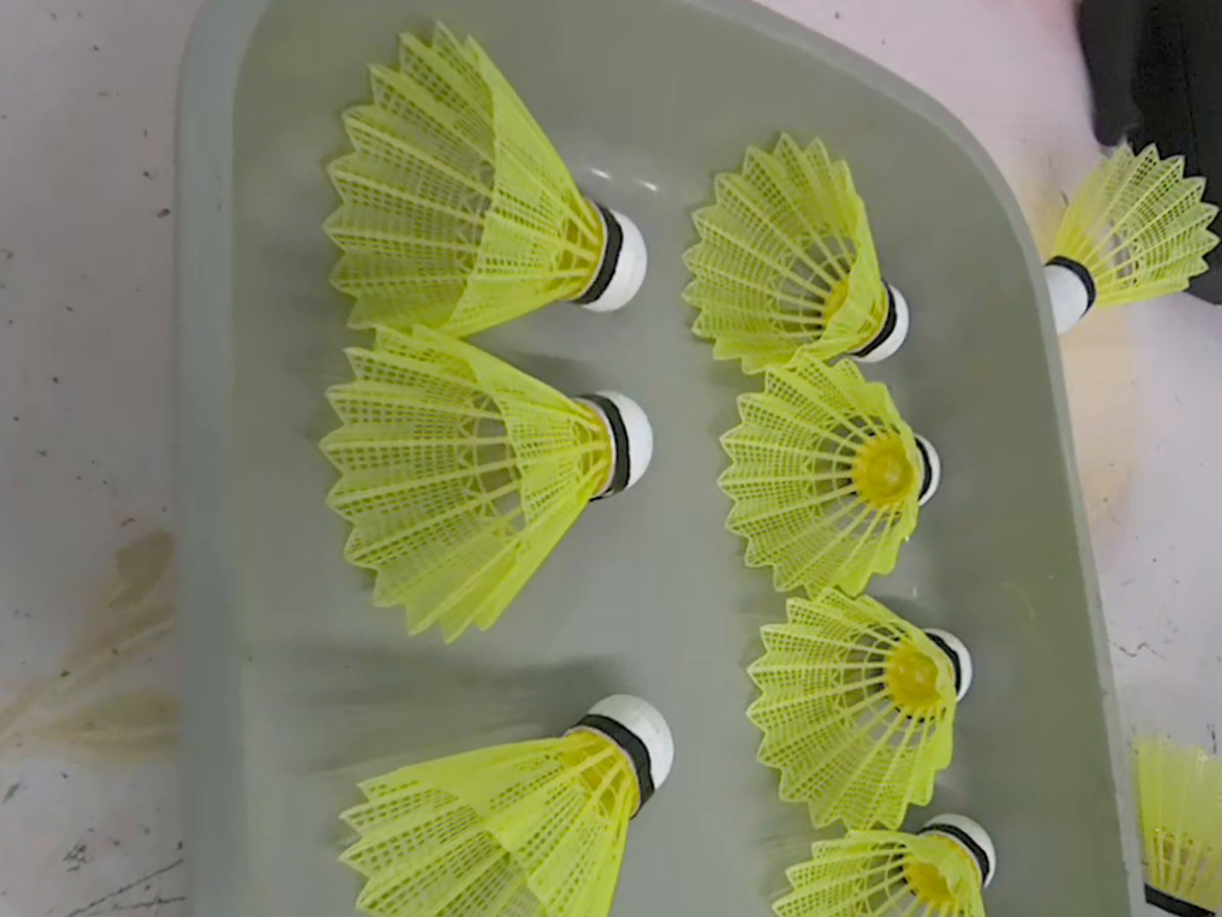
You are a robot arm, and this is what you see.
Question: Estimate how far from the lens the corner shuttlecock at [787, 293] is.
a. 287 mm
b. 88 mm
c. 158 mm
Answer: a

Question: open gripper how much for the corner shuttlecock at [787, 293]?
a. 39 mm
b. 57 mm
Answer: b

